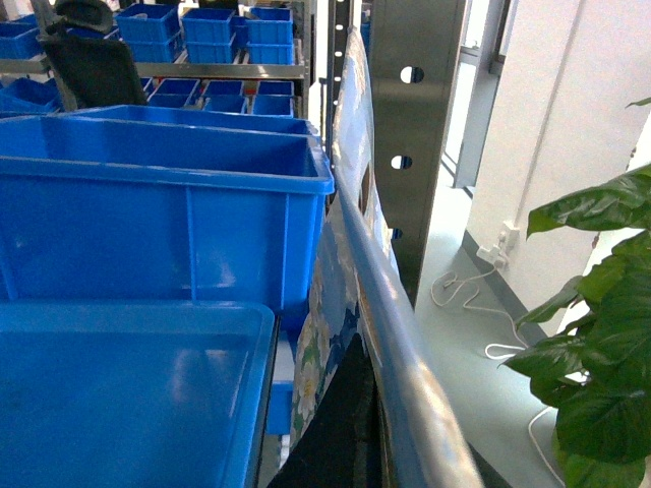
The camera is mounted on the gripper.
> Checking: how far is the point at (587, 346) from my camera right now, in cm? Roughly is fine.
85 centimetres
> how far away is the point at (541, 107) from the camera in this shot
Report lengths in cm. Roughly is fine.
148 centimetres
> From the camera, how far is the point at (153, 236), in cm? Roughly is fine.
42 centimetres
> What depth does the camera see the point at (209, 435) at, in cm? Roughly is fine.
32 centimetres
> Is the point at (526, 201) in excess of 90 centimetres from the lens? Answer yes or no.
Yes
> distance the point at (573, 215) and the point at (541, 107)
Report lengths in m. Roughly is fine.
0.82 metres
